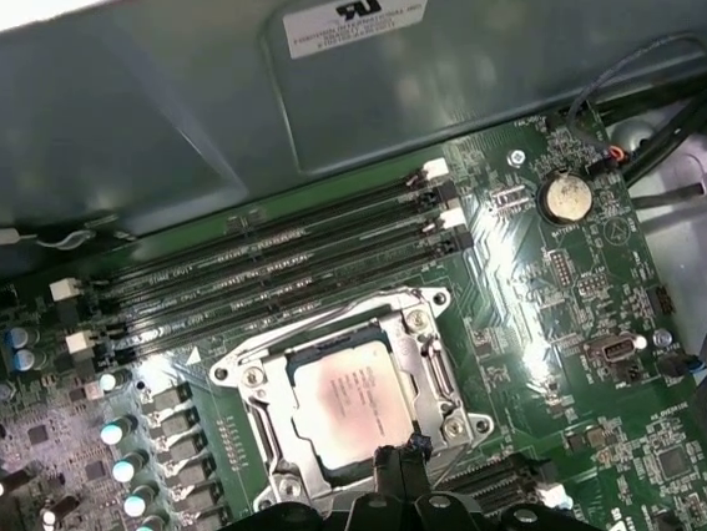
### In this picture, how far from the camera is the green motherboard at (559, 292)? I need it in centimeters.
21.1

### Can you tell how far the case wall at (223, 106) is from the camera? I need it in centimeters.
12.1

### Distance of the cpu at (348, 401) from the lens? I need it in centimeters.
19.6

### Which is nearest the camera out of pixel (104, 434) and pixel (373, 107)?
pixel (373, 107)

